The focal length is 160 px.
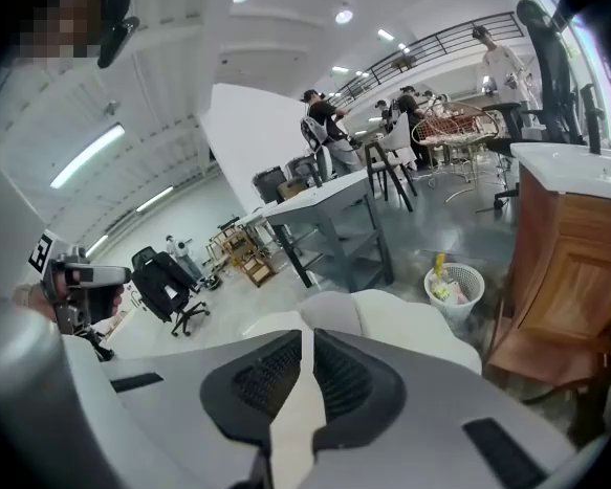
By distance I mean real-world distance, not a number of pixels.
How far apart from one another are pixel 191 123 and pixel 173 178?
6.729 feet

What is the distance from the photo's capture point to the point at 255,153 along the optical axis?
264.6 centimetres

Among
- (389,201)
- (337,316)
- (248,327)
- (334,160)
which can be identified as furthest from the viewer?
(334,160)

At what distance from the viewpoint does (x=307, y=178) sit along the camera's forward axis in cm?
256.6

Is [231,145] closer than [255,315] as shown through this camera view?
No

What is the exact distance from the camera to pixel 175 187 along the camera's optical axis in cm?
376.0

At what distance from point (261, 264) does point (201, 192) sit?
12.669 feet

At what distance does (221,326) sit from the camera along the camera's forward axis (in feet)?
5.06

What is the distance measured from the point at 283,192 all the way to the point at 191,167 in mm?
3039

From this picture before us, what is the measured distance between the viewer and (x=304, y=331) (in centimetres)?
52.9

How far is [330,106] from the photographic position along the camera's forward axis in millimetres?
1499

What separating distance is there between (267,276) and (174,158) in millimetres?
3493

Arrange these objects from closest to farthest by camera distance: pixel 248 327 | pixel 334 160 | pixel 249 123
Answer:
pixel 248 327
pixel 334 160
pixel 249 123

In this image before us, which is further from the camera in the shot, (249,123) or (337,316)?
(249,123)

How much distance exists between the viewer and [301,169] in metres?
2.65

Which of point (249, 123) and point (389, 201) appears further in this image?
point (249, 123)

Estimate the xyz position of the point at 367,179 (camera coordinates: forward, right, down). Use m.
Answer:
(0.789, 0.330, -0.350)

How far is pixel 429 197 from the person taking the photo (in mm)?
1276

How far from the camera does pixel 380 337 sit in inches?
20.99

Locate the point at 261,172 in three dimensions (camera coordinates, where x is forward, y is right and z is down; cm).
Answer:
(260.8, -76.9, -126.9)

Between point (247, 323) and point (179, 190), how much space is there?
4.60 m

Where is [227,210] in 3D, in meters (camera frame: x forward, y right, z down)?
(4.666, -2.430, -1.063)

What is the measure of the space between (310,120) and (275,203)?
3.594 feet
